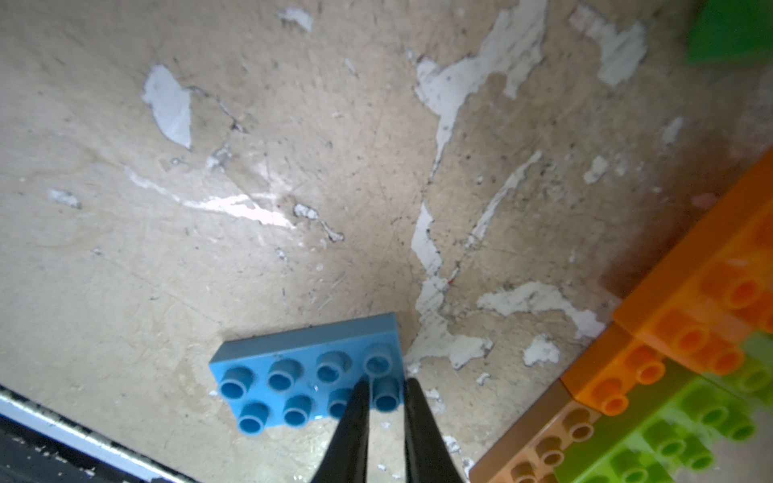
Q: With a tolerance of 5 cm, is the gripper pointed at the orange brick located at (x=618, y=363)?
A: no
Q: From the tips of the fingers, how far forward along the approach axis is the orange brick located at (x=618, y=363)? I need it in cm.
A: about 0.6 cm
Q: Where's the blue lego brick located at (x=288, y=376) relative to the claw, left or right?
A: left
